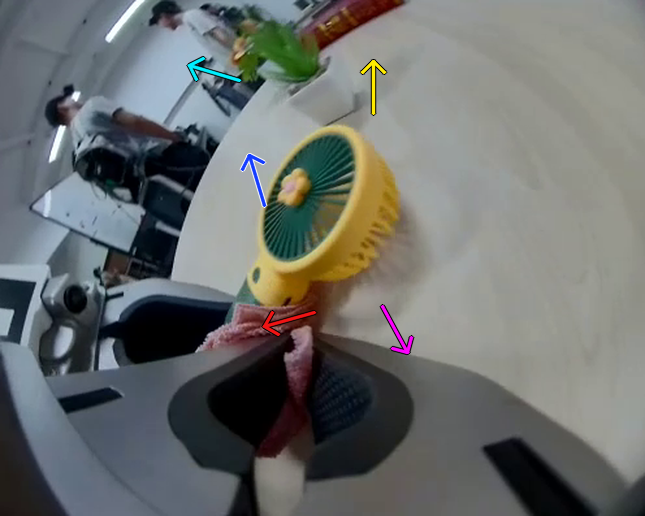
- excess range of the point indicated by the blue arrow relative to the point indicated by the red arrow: 207 mm
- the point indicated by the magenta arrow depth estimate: 83 mm
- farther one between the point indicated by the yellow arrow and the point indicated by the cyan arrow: the point indicated by the cyan arrow
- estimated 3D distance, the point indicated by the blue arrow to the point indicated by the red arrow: 312 mm
